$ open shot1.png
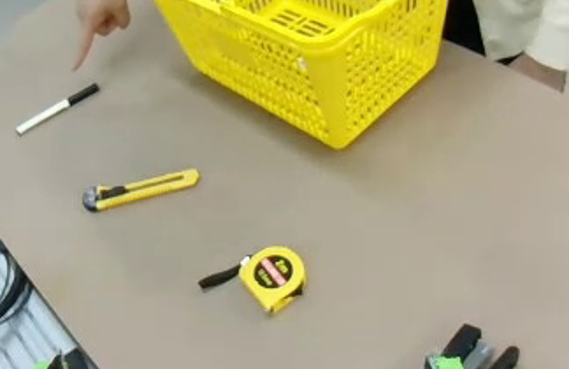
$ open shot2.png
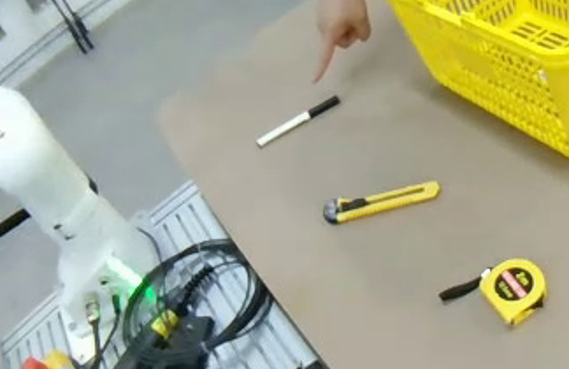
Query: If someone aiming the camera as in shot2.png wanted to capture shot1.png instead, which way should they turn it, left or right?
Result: right
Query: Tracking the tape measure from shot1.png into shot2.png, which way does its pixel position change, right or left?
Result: right
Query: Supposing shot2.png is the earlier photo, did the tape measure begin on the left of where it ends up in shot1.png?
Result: no
